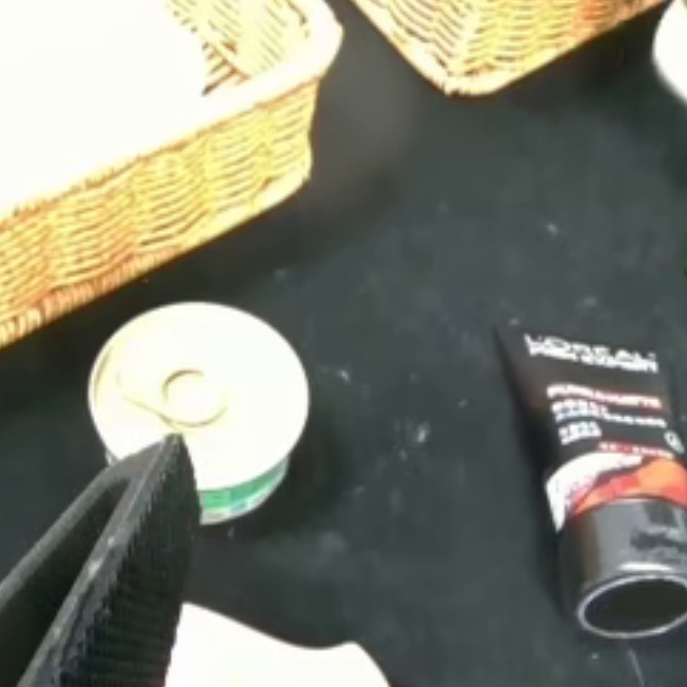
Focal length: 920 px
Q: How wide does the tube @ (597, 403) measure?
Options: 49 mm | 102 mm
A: 49 mm
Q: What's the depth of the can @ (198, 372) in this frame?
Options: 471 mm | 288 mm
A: 288 mm
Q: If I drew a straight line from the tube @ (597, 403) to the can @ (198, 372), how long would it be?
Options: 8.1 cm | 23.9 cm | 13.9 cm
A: 13.9 cm
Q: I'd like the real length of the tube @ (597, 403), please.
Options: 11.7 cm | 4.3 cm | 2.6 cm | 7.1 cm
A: 11.7 cm
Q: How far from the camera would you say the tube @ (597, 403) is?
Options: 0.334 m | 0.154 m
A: 0.334 m
